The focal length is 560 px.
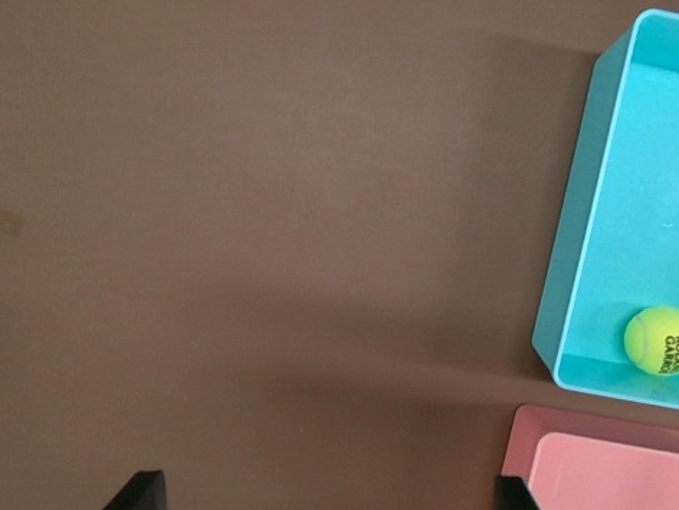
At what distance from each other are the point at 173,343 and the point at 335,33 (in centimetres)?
35.2

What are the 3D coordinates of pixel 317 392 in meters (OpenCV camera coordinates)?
(-0.023, 0.146, 0.585)

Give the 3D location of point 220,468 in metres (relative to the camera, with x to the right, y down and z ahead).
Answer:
(-0.128, 0.231, 0.597)

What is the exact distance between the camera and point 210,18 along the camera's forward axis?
0.557m

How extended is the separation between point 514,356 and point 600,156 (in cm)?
22.2

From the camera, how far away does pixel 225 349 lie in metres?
0.585

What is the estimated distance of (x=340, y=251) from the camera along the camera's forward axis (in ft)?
1.872

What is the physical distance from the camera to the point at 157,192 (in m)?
0.574

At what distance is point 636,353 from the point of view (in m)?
0.528

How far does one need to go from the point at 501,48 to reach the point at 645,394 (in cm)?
36.1

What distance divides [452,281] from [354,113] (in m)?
0.196

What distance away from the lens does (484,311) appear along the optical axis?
57.0 centimetres

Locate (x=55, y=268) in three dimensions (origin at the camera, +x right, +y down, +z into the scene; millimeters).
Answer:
(-290, 15, 585)

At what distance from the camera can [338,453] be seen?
58.9 centimetres

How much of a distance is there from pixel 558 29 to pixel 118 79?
1.424 ft

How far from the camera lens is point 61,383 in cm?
59.6

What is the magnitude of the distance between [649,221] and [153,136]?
509 mm

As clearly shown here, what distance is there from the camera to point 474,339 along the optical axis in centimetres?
57.3
